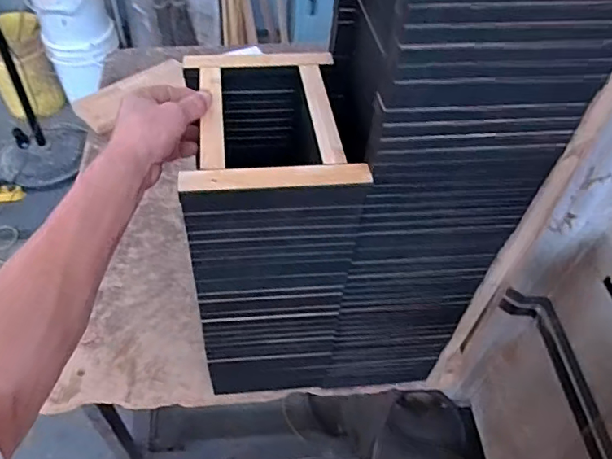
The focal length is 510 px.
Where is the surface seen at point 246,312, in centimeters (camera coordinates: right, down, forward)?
(-7.8, 10.7, 66.0)

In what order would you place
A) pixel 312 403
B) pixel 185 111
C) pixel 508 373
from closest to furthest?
1. pixel 185 111
2. pixel 508 373
3. pixel 312 403

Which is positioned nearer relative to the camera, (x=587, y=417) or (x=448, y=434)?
(x=587, y=417)

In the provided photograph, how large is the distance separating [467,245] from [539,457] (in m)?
0.82

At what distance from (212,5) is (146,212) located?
1.92m

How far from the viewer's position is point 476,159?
0.50 m

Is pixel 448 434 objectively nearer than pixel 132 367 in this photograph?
No

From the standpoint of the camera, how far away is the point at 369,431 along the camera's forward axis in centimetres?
143.7

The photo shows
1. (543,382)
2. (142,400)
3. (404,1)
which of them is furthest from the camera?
(543,382)

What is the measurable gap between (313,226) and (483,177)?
6.89 inches

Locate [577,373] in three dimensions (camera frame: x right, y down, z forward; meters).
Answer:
(0.532, 0.283, 1.052)

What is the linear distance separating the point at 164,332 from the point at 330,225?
20.48 inches

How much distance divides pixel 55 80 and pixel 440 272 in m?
2.46

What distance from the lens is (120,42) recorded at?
2.62m

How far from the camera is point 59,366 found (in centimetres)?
36.8

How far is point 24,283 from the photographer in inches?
14.21

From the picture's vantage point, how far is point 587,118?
0.47 m

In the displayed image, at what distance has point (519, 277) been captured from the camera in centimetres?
110.7

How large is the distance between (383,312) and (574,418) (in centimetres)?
60.9

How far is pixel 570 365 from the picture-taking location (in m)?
1.07

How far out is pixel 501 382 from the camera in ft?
4.51

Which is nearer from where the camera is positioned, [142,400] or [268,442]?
[142,400]

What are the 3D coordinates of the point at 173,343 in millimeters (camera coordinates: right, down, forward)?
(-240, 208, 914)
